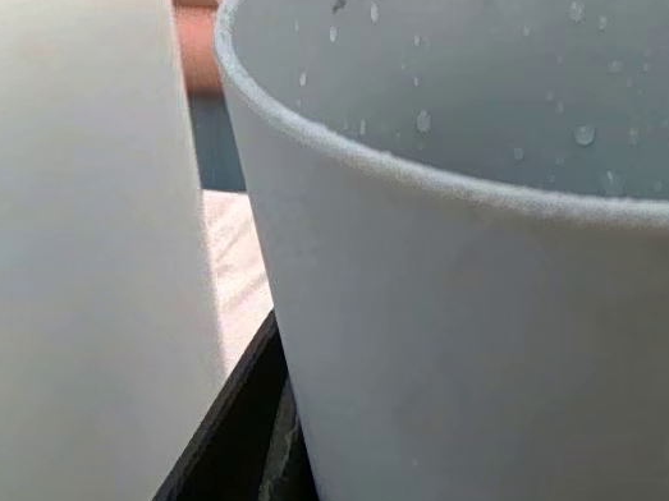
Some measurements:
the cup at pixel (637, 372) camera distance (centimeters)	5.8
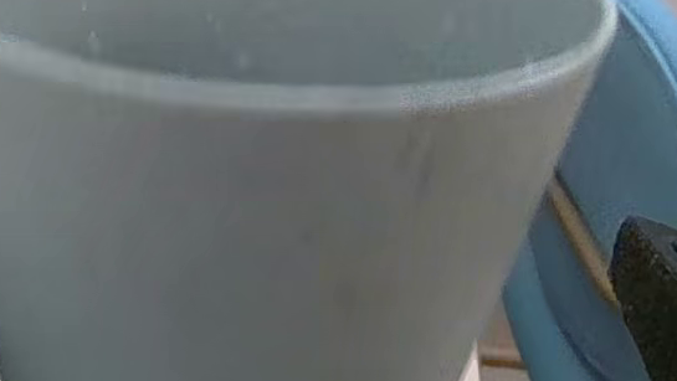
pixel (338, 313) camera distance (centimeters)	8.3
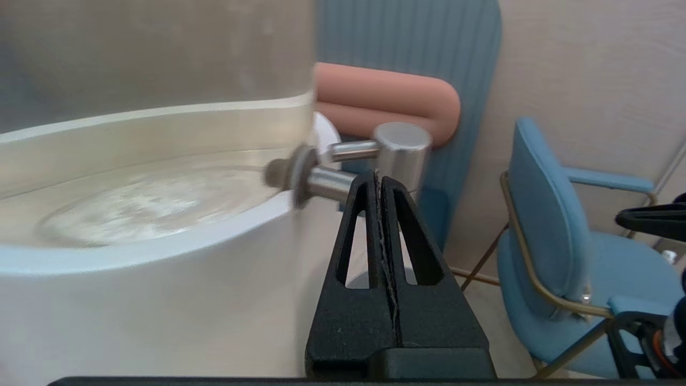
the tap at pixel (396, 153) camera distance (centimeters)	15.7
